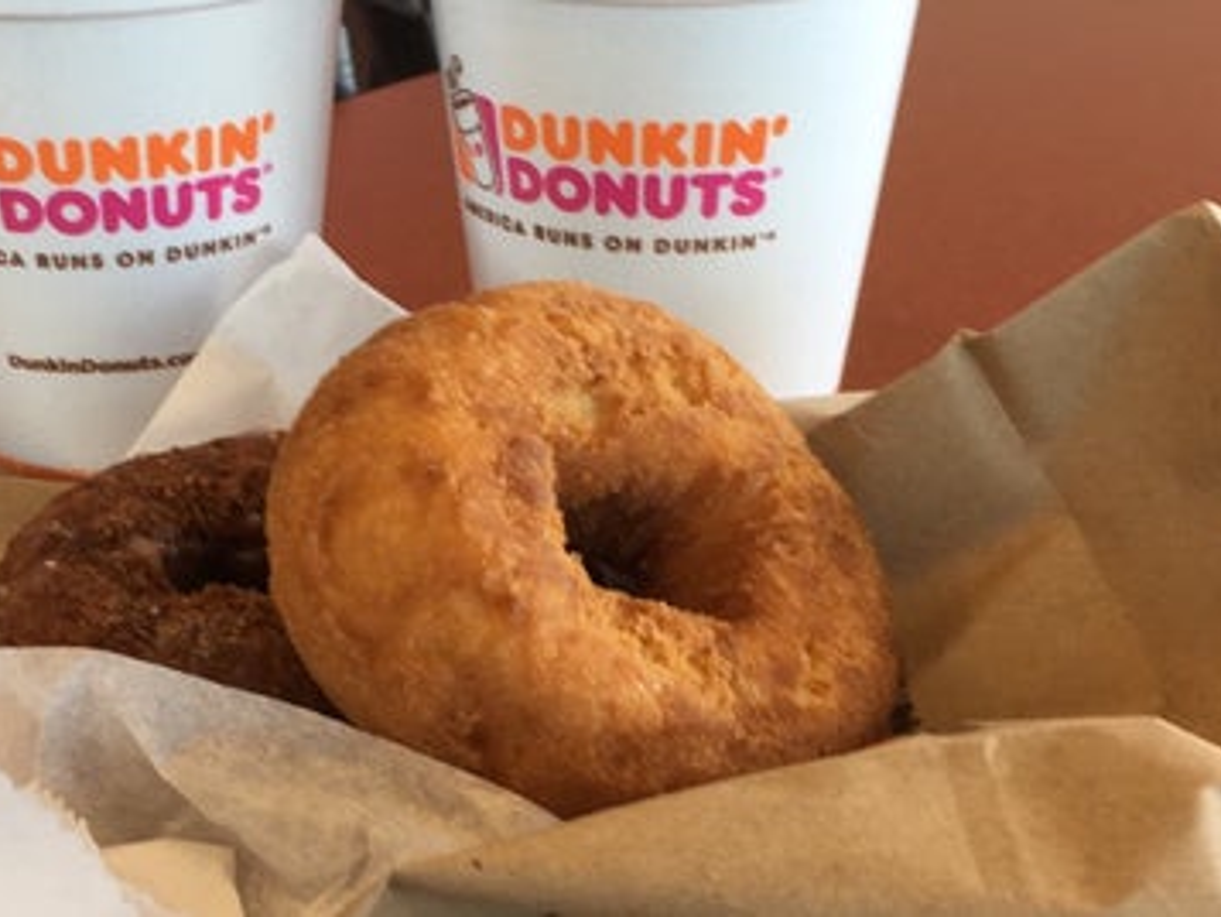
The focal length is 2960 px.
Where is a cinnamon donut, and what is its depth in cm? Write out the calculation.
Pixel: (576, 556)
Opposite edges: (282, 446), (897, 679)
Size in the image = sqrt((897 - 282)**2 + (679 - 446)**2) = 658 px
Actual size ~ 8.7 cm
Distance = focal length * actual size / size in the image = 2960 * 8.7 / 658 = 39.1 cm
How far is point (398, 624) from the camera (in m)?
0.38
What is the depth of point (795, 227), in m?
0.44
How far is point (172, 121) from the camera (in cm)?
42.9
